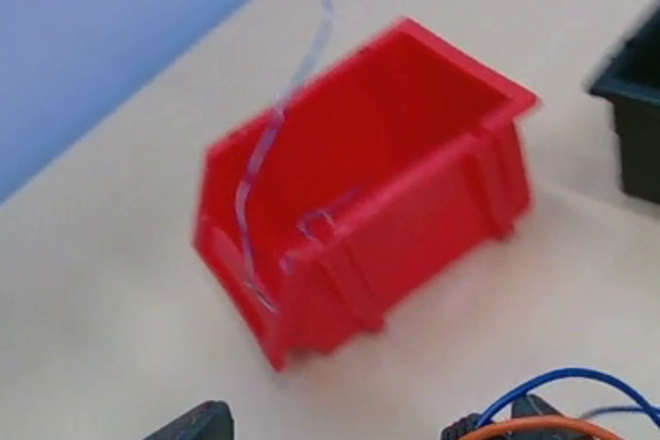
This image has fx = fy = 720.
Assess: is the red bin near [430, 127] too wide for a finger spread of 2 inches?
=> yes
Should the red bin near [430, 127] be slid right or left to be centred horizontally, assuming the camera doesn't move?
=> left
